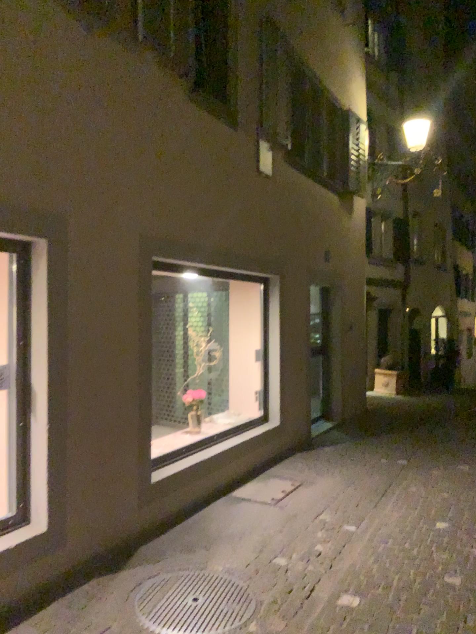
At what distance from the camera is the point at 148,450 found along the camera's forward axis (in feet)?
13.4

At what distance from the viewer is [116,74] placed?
11.9ft

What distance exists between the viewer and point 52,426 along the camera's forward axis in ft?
10.2

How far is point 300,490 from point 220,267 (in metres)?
2.20

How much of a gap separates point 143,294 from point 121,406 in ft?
2.64

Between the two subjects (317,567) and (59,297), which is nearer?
(59,297)

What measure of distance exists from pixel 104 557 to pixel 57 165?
98.1 inches

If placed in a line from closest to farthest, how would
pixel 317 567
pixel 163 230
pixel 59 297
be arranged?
pixel 59 297, pixel 317 567, pixel 163 230

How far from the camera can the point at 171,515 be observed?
4195 millimetres

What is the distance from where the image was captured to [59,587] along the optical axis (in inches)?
122

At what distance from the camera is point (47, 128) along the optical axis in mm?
3096

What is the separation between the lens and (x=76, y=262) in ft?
10.9

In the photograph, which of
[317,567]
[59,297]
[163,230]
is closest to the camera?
[59,297]

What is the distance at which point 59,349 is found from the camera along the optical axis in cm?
317

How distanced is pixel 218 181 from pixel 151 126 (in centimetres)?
103

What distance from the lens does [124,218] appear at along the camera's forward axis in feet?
12.2

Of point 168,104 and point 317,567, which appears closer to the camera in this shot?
point 317,567

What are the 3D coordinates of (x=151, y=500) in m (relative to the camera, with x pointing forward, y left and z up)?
(3.95, 0.64, -1.42)

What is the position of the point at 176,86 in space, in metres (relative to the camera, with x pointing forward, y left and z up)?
(4.32, 0.50, 1.82)

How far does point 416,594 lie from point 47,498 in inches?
87.1

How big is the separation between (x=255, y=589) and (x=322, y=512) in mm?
1381

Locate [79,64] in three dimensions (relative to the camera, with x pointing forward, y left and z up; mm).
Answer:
(3322, 986, 1538)

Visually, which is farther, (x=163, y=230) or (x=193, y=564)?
(x=163, y=230)
